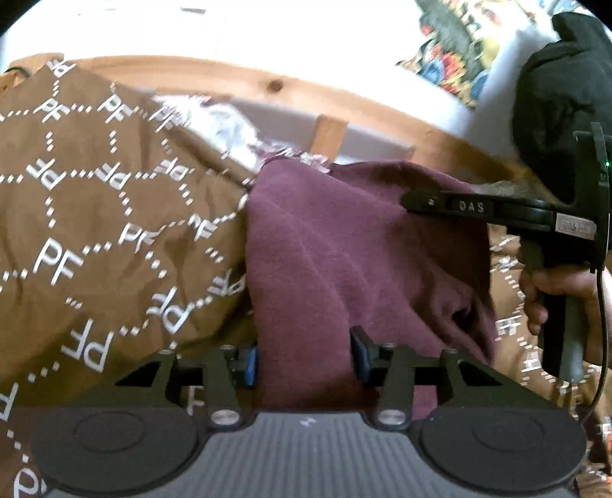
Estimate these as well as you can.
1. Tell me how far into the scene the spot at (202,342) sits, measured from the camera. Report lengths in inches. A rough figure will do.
The depth is 7 in.
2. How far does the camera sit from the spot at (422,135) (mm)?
Somewhere near 454 mm.
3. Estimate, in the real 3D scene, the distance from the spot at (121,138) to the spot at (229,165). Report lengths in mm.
Roughly 127 mm in a straight line.
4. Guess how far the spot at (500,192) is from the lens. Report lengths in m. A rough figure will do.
About 0.45 m.
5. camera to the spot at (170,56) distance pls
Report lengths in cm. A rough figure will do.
29 cm.
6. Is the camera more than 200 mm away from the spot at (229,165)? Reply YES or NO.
YES
